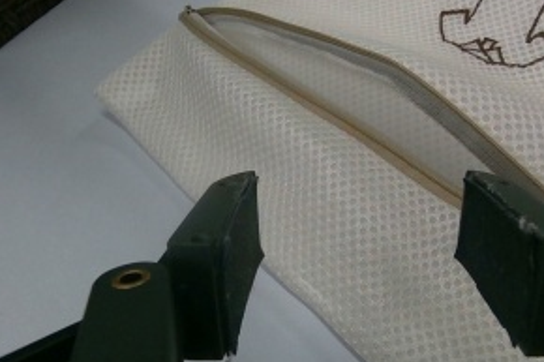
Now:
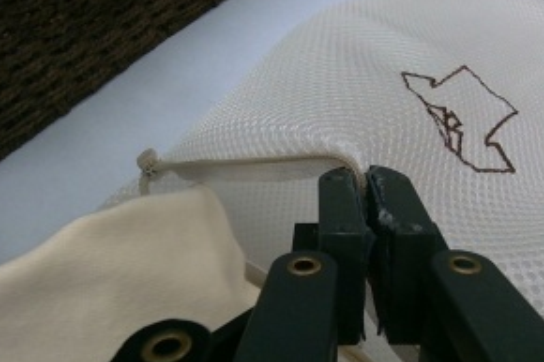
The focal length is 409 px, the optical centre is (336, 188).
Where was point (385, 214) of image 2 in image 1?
on the gripper
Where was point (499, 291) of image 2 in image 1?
on the gripper
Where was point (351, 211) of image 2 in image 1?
on the gripper
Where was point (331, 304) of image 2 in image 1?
on the gripper
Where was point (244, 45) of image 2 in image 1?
out of view
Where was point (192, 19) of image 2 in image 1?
out of view
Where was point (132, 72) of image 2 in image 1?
out of view
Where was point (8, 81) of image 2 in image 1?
out of view
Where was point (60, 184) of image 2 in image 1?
[84, 44]
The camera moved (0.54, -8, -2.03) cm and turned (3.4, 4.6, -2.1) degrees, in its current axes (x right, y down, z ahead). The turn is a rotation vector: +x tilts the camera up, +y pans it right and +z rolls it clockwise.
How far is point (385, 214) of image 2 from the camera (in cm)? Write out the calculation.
Match in image 1: it moves with the camera, so can't triangulate
Depth ≈ 8.5 cm
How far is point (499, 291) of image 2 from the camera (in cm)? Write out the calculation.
Match in image 1: it moves with the camera, so can't triangulate
Depth ≈ 6.5 cm
